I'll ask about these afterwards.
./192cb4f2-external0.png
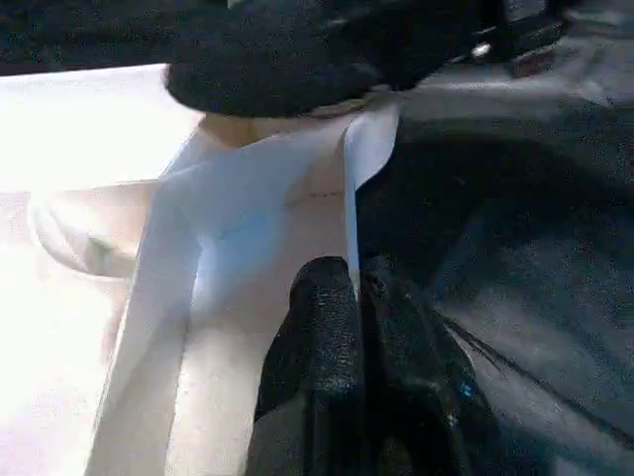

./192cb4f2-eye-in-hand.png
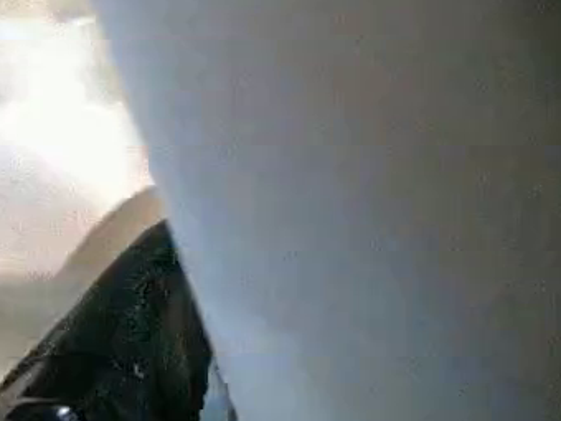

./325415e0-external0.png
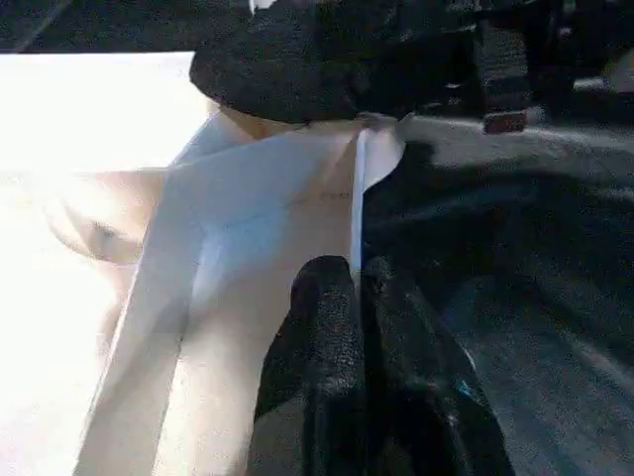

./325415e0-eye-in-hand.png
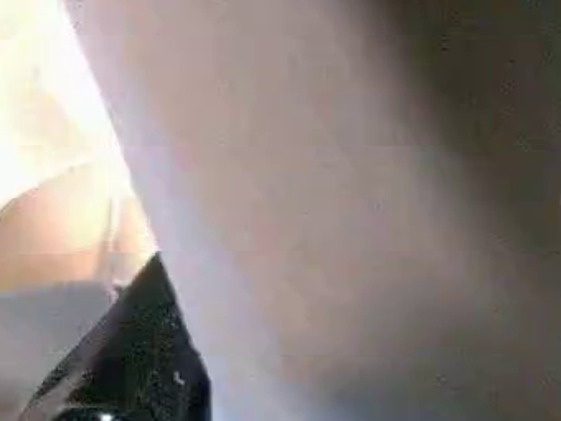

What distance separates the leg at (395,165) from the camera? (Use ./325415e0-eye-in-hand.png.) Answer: 4.7cm.
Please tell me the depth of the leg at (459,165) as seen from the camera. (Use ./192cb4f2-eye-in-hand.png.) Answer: 4.6cm.
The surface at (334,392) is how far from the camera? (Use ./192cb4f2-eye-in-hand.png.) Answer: 6.2cm.
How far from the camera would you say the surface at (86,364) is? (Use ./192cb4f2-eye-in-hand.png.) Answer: 6.8cm.
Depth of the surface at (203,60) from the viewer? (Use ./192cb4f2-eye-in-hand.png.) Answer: 4.7cm.
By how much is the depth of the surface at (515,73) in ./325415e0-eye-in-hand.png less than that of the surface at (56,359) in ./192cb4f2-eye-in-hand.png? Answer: 2.6cm.
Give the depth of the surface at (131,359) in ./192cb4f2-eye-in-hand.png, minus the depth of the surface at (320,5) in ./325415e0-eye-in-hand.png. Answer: 2.9cm.
